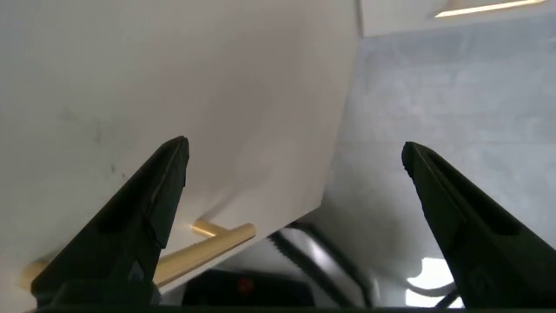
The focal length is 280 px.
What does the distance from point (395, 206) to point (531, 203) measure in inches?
10.42

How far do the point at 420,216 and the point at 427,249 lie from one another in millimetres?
81

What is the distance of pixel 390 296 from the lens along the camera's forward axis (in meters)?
0.690

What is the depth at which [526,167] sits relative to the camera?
58.7cm

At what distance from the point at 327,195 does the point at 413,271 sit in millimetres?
270

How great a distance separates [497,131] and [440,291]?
38.2cm

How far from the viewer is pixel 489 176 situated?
609mm

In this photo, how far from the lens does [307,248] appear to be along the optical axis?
1.770 feet

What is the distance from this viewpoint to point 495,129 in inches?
23.52

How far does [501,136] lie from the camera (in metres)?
0.596

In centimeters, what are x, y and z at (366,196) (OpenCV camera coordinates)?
(21.9, 9.8, 69.8)

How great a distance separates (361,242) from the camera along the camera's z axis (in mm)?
713

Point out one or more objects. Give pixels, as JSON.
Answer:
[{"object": "handle", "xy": [208, 248]}]

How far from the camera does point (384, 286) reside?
0.696 m

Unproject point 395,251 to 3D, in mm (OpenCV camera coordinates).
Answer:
(288, 232, 686)
